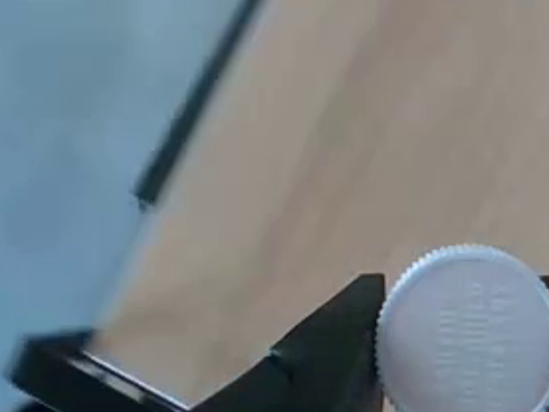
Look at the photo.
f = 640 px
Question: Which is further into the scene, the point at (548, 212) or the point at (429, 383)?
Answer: The point at (548, 212).

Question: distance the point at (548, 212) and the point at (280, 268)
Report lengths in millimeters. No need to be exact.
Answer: 78 millimeters.

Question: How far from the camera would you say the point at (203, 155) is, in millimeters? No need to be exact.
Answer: 199 millimeters.

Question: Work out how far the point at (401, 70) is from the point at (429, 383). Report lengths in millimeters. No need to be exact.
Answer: 123 millimeters.

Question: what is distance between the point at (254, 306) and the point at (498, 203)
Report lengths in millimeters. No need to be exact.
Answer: 76 millimeters.

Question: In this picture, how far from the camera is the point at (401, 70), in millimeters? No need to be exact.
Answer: 183 millimeters.

